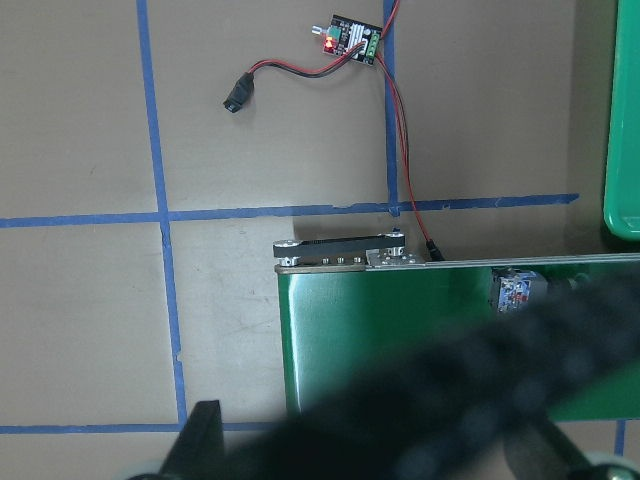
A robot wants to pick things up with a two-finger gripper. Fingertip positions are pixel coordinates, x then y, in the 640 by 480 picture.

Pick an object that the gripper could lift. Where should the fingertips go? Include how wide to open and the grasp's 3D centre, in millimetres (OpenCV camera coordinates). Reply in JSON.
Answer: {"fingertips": [[227, 82], [258, 104]], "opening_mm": 37, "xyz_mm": [-79, -147, 459]}

